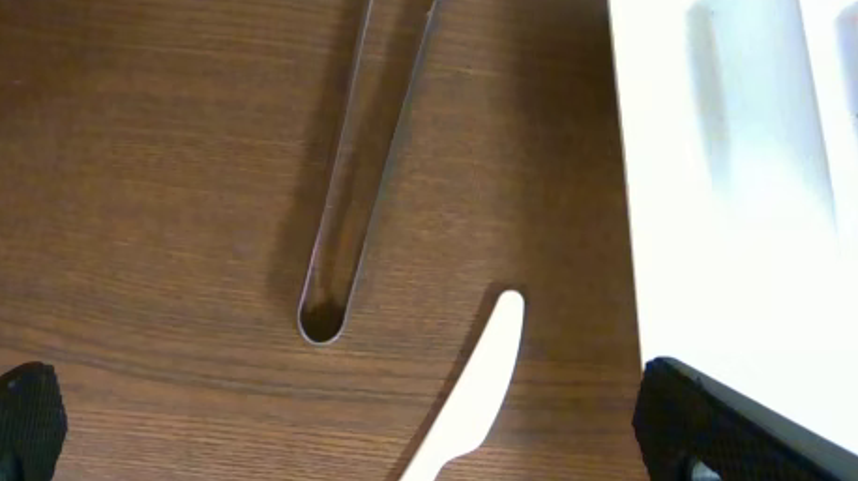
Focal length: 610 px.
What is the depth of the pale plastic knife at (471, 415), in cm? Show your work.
Actual size ≈ 2.2 cm
Endpoints: (446, 402), (490, 426)
Apparent size = sqrt((490 - 446)^2 + (426 - 402)^2) = 50 px
Distance = focal length * actual size / apparent size = 610 * 2.2 / 50 = 26.8 cm
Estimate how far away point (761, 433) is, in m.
0.069
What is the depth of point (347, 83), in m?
0.314
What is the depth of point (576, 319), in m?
0.287
